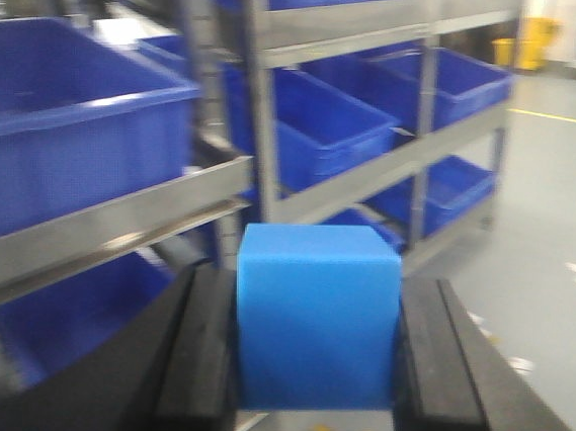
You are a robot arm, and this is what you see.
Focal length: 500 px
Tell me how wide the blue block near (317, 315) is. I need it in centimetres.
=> approx. 3 cm
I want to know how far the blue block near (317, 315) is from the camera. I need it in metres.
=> approx. 0.10 m
